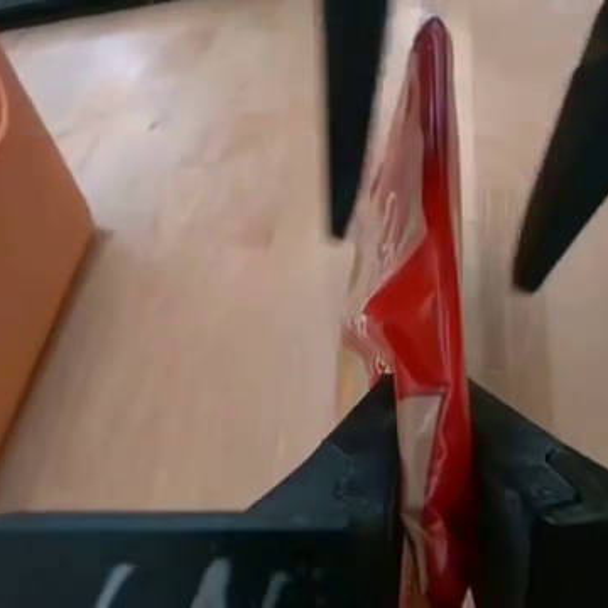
From the camera, how far is the popcorn bag at (419, 321) in centimeters? Roughly is fine. Tell me briefly. I'd say 9 centimeters.
